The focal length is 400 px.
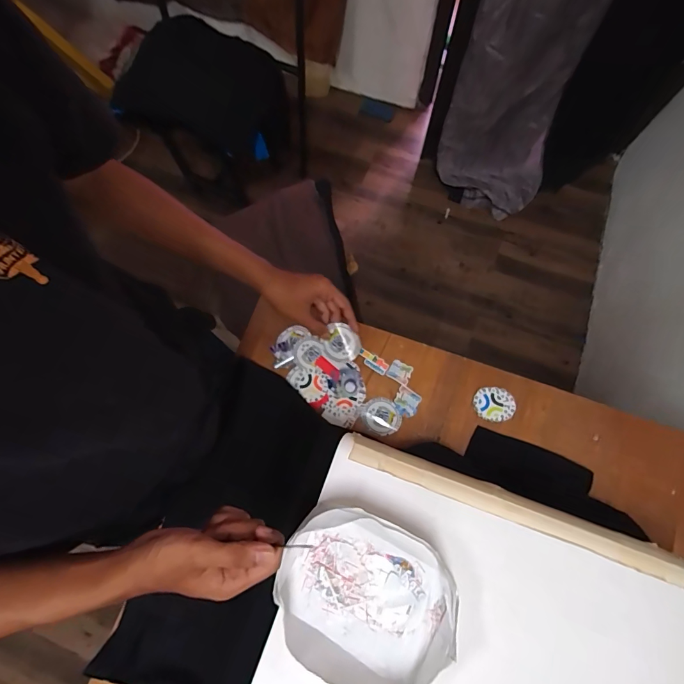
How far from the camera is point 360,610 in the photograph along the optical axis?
17.79 inches

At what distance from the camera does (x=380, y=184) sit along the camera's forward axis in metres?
1.75

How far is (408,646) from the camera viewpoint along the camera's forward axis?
43.7 cm

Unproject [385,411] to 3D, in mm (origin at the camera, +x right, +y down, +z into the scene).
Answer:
(74, 117, 675)

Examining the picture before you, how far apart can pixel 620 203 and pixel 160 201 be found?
1.87 metres

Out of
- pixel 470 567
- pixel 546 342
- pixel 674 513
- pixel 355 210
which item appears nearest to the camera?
pixel 470 567

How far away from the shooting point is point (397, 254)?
168.9 centimetres

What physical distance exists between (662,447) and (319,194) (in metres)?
0.92

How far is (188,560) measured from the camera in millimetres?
339

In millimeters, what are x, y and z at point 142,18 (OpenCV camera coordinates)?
(-918, -1486, 1842)

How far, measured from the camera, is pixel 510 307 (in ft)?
5.11

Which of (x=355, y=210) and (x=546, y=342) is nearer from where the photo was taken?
(x=546, y=342)

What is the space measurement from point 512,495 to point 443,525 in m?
0.10

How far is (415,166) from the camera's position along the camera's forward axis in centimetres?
177.7

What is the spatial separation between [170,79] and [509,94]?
1.24 metres

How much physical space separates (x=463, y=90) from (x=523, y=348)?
3.195 ft

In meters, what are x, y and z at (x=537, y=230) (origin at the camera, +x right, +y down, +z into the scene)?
(0.838, -0.477, 1.714)

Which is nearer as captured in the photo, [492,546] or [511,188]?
[492,546]

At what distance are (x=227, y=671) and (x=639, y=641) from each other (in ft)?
1.66

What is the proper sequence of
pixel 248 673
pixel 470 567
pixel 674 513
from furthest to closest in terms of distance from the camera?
pixel 674 513 → pixel 248 673 → pixel 470 567

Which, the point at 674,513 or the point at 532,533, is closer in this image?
the point at 532,533

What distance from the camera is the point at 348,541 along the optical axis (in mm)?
472

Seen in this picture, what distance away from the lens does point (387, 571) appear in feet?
1.51
